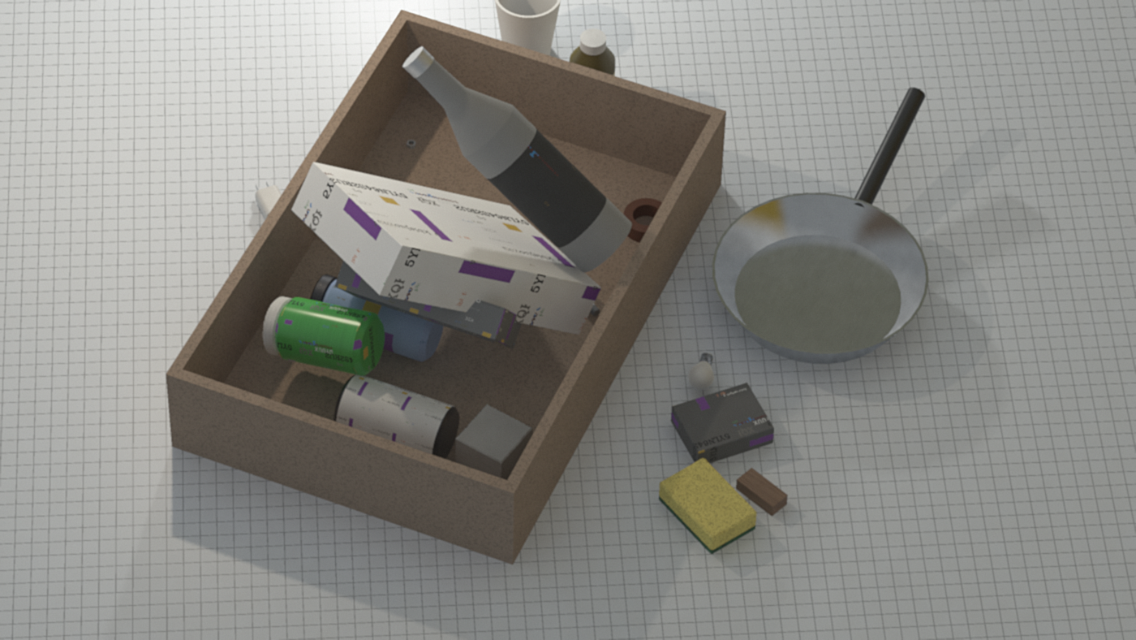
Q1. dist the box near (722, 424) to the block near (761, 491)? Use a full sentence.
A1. The direct distance between the box near (722, 424) and the block near (761, 491) works out to 0.3 feet.

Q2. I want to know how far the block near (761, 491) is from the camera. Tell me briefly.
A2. The block near (761, 491) is at a depth of 14.3 feet.

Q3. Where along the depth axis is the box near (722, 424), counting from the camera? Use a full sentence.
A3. The distance from the camera to the box near (722, 424) is 14.5 feet.

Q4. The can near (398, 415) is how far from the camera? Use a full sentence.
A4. Seen from the camera, the can near (398, 415) lies at a depth of 14.3 feet.

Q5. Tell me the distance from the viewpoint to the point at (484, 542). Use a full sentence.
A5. In camera coordinates, the point at (484, 542) has a depth of 14.1 feet.

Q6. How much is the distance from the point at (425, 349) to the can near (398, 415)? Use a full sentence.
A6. The distance separating the point at (425, 349) and the can near (398, 415) is roughly 0.4 feet.

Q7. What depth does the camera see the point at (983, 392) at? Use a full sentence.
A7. In this image, the depth of the point at (983, 392) is roughly 14.7 feet.

